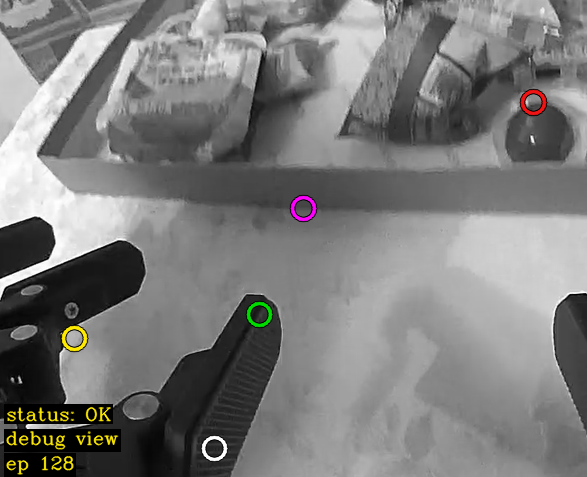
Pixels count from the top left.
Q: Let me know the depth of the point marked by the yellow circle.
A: 0.223 m.
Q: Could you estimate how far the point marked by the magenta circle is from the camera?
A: 0.207 m.
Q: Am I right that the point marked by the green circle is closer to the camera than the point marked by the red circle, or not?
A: Yes.
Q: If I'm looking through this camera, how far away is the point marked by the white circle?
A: 0.083 m.
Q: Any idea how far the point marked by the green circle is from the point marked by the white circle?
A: 0.035 m.
